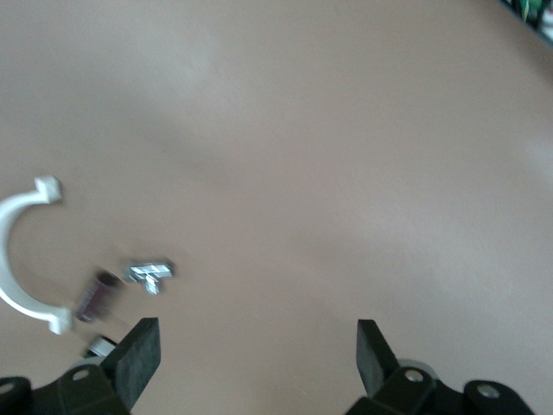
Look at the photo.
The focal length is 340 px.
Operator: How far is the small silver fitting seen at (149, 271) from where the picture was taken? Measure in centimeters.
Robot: ~41.9 cm
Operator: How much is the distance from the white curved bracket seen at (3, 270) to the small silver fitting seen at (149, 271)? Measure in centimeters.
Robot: ~20.0 cm
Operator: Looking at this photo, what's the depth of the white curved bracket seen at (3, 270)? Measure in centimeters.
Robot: ~43.7 cm
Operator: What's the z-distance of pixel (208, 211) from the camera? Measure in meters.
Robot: ~0.424 m
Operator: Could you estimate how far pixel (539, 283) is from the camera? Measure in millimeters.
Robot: ~424 mm
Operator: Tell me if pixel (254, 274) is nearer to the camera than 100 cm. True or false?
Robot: True
